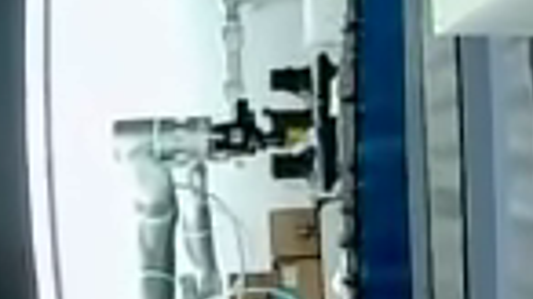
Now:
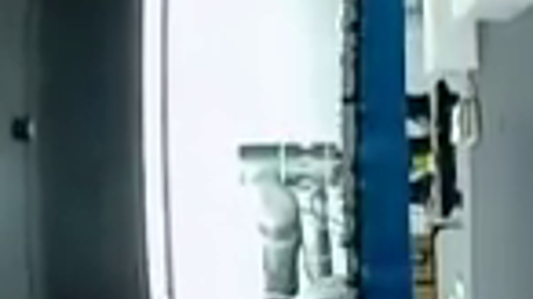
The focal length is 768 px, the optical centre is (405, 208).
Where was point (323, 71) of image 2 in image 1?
[202, 44]
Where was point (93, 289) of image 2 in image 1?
out of view
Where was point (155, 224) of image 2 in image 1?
[40, 205]
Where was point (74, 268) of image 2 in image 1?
out of view
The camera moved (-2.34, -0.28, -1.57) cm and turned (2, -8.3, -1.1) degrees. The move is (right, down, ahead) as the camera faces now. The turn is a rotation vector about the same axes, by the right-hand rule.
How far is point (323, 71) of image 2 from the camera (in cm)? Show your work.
Match in image 1: (202, 44)
Lens distortion: too large to triangulate
Depth ~ 462.9 cm
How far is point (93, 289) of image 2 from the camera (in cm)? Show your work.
Match in image 1: out of view, so can't triangulate
Depth ~ 465.8 cm
